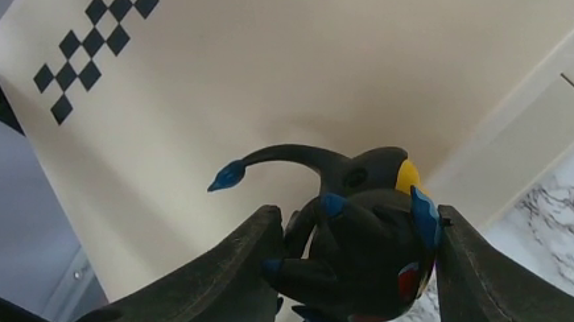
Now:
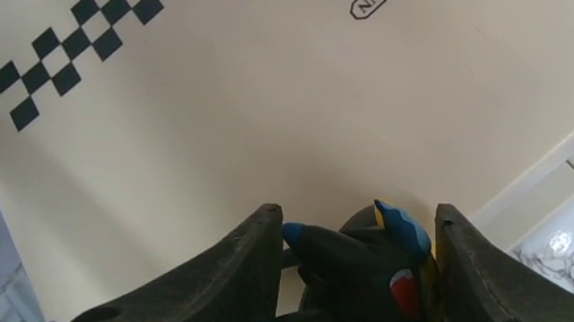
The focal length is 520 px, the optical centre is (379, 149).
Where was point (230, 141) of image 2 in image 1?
[223, 119]
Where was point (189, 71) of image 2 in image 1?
[185, 58]
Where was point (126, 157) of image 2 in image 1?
[143, 138]
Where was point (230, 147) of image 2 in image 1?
[223, 123]
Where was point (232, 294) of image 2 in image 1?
on the gripper
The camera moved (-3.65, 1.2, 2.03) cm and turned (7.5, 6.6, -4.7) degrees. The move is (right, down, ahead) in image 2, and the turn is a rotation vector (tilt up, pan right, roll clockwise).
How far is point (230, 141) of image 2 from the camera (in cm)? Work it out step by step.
Match in image 1: (223, 119)
Lens distortion: small
Without the rotation = (223, 119) rotated by (-7.5, -6.6, 4.7) degrees = (155, 172)
Shift in x = 155 - 230 = -75 px
Pixels from centre = 155 - 379 = -224 px
Depth = (focal length * move right - pixels from centre * move ahead) / shift = (520 * (-3.65) - (-224) * 2.03) / (-75) = (-1898 - (-454.72)) / (-75) = -1443.28 / (-75) = 19.2 cm
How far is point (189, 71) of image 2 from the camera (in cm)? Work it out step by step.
Match in image 1: (185, 58)
Lens distortion: small
Without the rotation = (185, 58) rotated by (-7.5, -6.6, 4.7) degrees = (123, 106)
Shift in x = 123 - 189 = -66 px
Pixels from centre = 123 - 379 = -256 px
Depth = (focal length * move right - pixels from centre * move ahead) / shift = (520 * (-3.65) - (-256) * 2.03) / (-66) = (-1898 - (-519.68)) / (-66) = -1378.32 / (-66) = 20.9 cm
